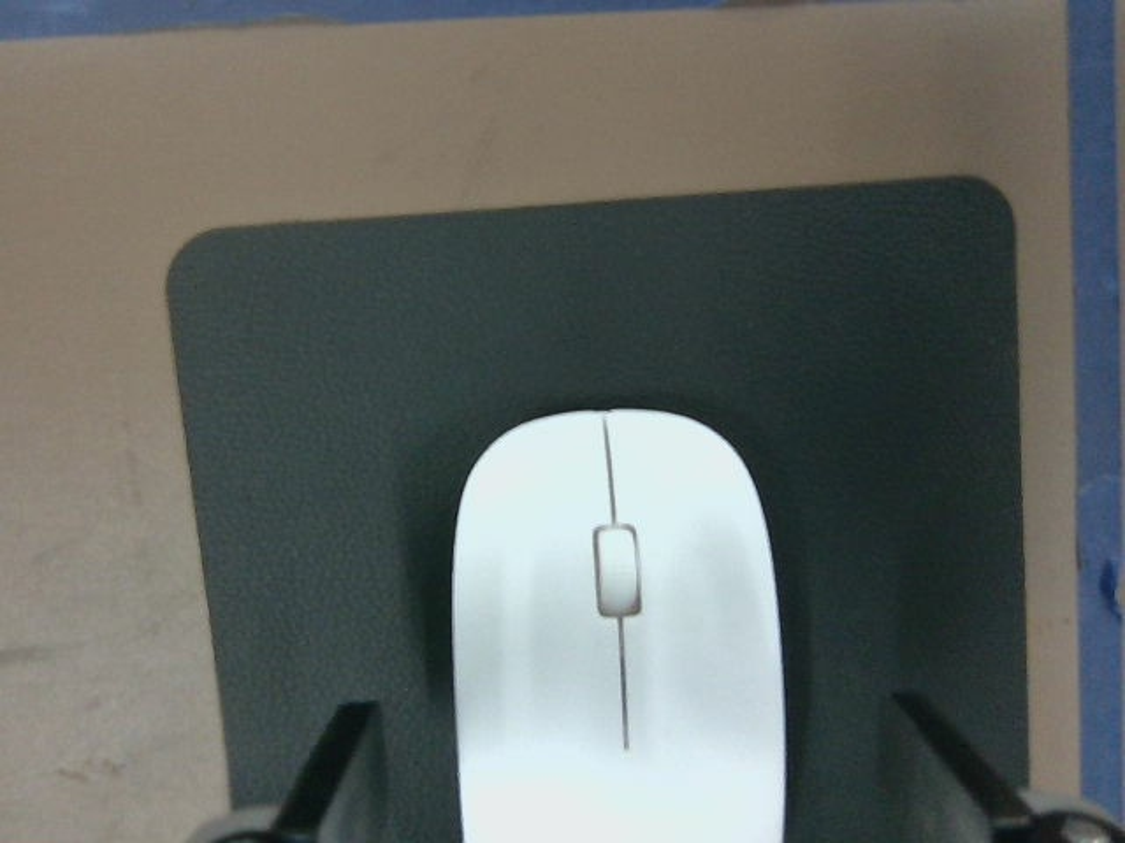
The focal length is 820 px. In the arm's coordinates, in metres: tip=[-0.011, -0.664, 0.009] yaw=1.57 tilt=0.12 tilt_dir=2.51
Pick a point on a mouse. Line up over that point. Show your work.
Mouse: at (619, 692)
Spot straight below the gripper: (626, 715)
Gap right in the image ≈ -0.004 m
Gap up in the image ≈ 0.011 m
Image right, in the arm's axes = (cos(yaw), sin(yaw)) = (cos(1.57), sin(1.57)) = (0.001, 1.000)
Image up, in the arm's axes = (-sin(yaw), cos(yaw)) = (-1.000, 0.001)
Move = gap right × image right + gap up × image up = -0.004 × (0.001, 1.000) + 0.011 × (-1.000, 0.001) = (-0.011, -0.004) m
New position = tip + move = (-0.011, -0.664) + (-0.011, -0.004) = (-0.022, -0.668) m
Length of the move = √((-0.011)² + (-0.004)²) = 0.012 m
Lined up before the move (within 0.02 m)? 0.012 < 0.02, so yes
